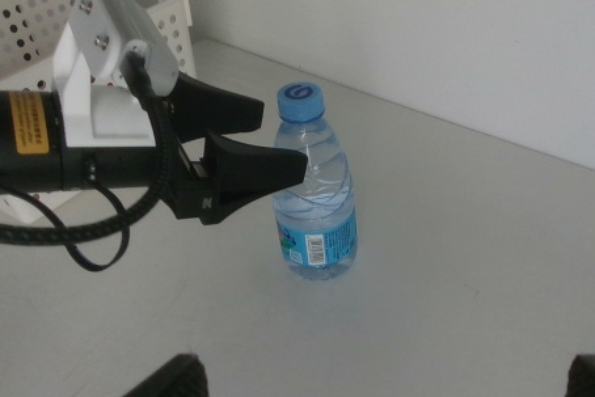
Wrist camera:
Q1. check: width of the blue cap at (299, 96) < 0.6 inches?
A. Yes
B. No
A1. B

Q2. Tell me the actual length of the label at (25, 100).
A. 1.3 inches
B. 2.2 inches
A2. A

